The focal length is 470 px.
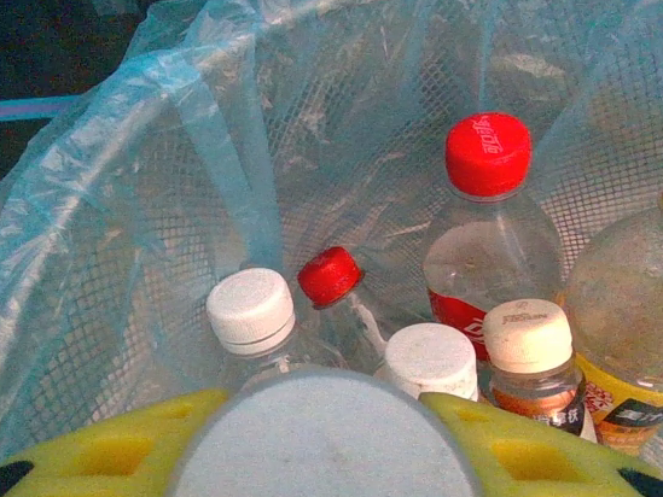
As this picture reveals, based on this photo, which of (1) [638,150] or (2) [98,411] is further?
(1) [638,150]

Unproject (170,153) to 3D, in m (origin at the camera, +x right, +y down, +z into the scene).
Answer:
(-0.043, -0.025, 0.124)

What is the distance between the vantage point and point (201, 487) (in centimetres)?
5.4

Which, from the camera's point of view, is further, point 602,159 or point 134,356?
point 602,159

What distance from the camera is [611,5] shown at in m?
0.15

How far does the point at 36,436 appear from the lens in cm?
9.6

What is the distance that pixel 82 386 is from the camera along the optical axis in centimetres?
10.9

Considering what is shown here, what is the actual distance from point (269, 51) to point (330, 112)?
0.122 ft

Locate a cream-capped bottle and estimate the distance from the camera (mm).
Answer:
[527, 335], 177 mm

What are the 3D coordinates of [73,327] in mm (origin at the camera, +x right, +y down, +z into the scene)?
(-60, 18, 106)

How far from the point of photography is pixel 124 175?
114 millimetres

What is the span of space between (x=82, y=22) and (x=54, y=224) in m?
0.21

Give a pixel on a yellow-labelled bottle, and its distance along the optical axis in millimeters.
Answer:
(641, 317), 174 millimeters

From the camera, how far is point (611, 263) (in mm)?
181

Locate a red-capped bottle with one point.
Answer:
(490, 246)

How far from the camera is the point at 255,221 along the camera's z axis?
0.17 meters

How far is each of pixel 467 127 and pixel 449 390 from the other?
95 mm

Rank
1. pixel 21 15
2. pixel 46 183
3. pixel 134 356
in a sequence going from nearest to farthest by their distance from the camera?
pixel 46 183
pixel 134 356
pixel 21 15

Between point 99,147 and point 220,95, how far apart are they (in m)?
0.04

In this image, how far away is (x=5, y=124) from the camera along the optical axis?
1.026 ft
